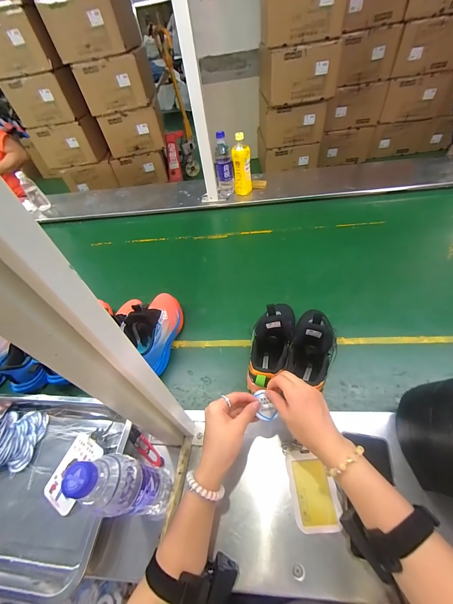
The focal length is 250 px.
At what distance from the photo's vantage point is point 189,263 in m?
0.868

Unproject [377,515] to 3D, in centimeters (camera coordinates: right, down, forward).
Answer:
(17.6, 24.9, 29.0)

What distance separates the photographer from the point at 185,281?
810 mm

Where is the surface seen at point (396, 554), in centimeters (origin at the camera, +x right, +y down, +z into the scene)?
(18.6, 27.6, 27.1)

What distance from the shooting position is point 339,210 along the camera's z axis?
968 millimetres

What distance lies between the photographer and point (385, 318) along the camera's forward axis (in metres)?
0.618

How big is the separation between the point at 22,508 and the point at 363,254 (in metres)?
0.968

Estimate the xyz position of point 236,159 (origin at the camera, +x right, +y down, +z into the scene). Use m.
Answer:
(0.041, -0.560, 0.970)

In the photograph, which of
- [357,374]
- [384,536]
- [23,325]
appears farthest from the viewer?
[357,374]

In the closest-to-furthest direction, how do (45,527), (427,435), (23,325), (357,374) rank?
(23,325)
(427,435)
(45,527)
(357,374)

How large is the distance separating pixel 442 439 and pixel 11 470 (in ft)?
2.360

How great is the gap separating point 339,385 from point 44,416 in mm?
619

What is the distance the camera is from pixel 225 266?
80.9cm

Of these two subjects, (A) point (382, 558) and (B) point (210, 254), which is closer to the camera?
(A) point (382, 558)

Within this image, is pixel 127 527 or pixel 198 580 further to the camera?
pixel 127 527

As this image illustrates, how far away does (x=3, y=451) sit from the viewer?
0.470m

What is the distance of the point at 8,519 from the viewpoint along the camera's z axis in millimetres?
424

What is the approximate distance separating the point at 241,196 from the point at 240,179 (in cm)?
7.0

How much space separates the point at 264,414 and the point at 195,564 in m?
0.199

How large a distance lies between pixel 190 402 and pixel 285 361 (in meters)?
0.225

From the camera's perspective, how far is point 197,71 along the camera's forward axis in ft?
2.528

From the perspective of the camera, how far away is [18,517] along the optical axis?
16.56 inches

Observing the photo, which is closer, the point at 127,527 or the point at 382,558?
the point at 382,558
